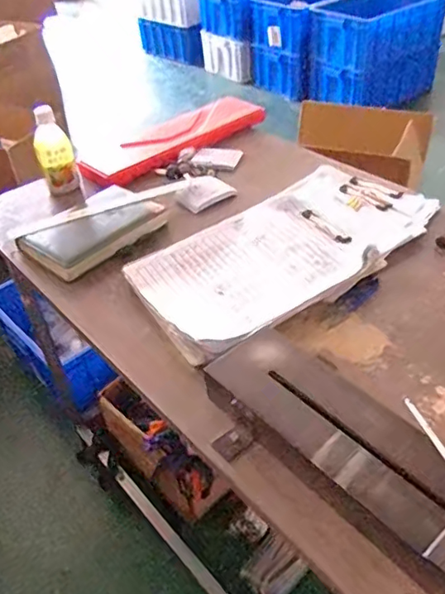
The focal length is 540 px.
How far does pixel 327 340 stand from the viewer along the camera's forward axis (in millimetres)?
671

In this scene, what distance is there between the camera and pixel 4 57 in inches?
91.92

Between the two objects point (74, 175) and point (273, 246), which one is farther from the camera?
point (74, 175)

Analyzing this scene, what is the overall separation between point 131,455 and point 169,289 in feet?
1.800

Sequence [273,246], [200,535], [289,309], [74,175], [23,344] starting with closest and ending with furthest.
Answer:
[289,309]
[273,246]
[74,175]
[200,535]
[23,344]

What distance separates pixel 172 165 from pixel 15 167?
3.277ft

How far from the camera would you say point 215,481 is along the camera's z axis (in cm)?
105.6

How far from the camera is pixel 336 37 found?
2435 mm

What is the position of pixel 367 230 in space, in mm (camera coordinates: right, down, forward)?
(213, -98, 796)

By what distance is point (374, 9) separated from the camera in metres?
2.542

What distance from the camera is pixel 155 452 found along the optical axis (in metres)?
1.096

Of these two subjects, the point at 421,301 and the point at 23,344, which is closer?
the point at 421,301

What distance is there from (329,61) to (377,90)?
0.267 meters

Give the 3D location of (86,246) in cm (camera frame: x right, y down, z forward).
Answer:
(-20.7, -7.7, 81.5)

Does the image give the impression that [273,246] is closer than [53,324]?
Yes

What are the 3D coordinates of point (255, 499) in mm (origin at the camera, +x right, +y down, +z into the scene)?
(34, 205, 543)

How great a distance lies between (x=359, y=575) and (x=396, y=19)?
242.9cm

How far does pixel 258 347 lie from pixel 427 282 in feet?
0.920

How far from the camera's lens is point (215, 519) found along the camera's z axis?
3.645ft

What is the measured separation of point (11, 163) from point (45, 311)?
60.2cm

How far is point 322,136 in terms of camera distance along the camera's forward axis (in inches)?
62.10

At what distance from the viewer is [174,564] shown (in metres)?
1.133

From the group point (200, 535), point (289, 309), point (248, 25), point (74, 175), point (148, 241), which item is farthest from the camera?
point (248, 25)
